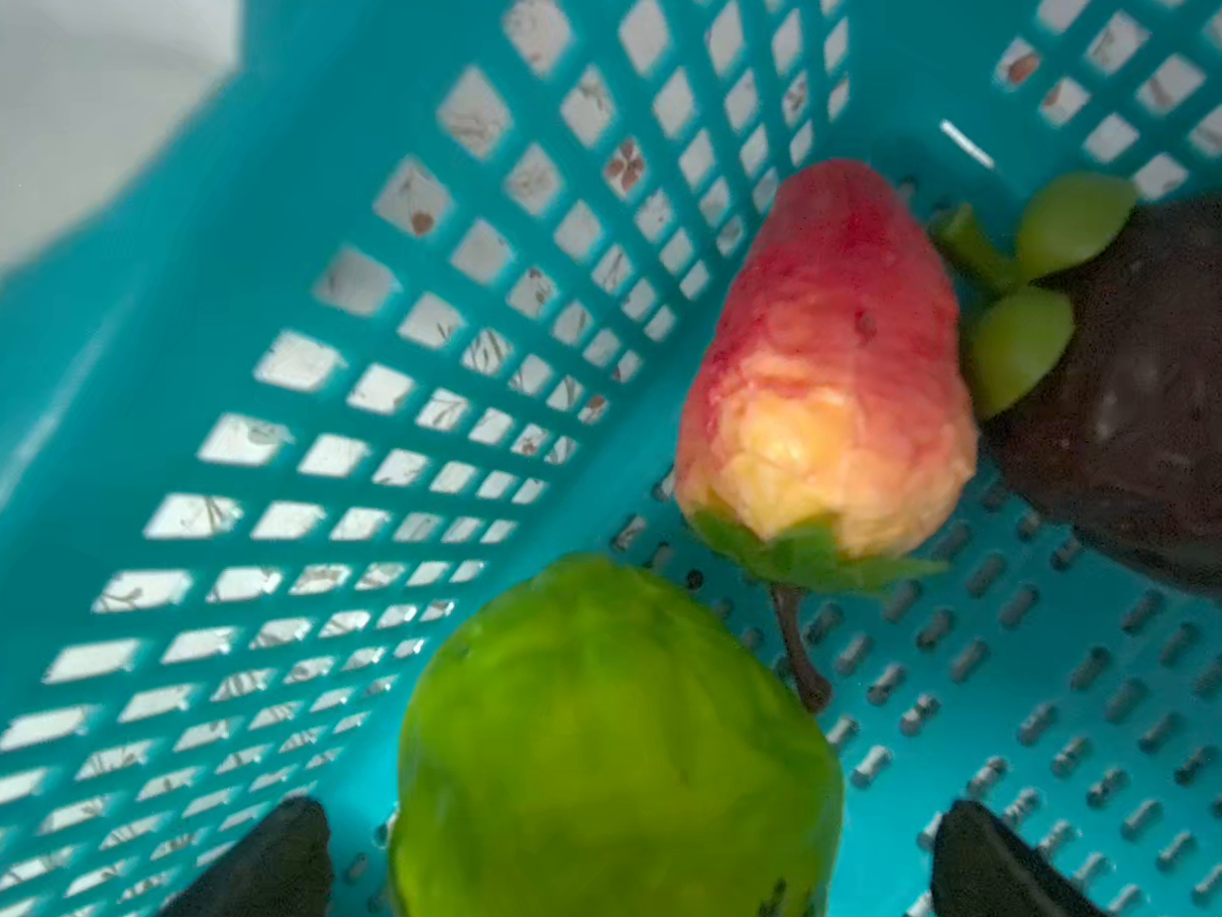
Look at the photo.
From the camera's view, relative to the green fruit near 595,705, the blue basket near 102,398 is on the left.
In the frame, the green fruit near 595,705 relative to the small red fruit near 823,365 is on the left.
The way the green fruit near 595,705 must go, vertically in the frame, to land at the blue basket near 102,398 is up.
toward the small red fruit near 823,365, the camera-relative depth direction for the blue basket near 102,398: farther
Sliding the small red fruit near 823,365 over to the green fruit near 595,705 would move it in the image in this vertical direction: down.
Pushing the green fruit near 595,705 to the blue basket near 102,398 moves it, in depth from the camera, closer
